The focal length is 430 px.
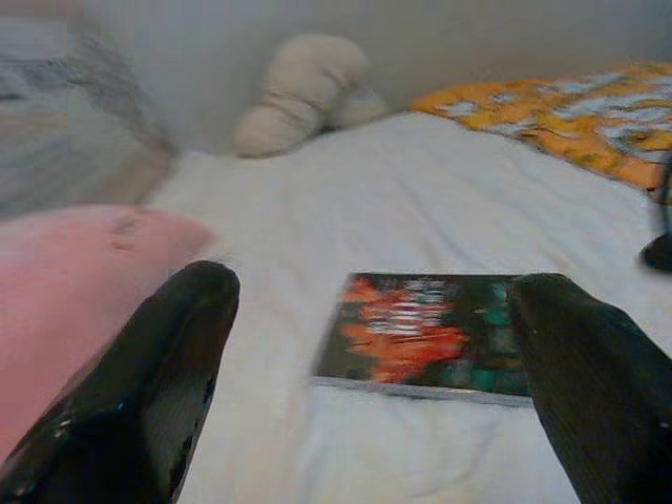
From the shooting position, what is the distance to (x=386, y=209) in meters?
0.645

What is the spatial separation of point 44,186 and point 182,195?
0.258 m

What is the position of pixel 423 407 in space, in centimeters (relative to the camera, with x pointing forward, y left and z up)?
(31.0, -5.8, -11.0)

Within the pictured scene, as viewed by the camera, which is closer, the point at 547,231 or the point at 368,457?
the point at 368,457

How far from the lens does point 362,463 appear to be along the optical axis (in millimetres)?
279

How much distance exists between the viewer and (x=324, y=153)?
0.991 meters

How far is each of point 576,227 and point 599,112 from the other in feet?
1.731

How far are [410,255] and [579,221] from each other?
20.5 centimetres

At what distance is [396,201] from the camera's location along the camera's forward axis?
2.193 feet

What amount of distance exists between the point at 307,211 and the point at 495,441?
0.480 metres

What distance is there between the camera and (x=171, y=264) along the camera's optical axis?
0.426 m

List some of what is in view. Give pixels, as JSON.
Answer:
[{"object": "cream plush toy", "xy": [298, 90]}]

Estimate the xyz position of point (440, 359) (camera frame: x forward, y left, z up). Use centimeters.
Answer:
(34.4, -7.8, -8.4)

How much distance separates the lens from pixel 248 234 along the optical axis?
2.118ft

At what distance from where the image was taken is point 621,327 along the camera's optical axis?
2.85 inches

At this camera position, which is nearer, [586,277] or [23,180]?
[586,277]

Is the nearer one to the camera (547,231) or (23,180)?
(547,231)

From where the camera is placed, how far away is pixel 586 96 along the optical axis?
1034 mm
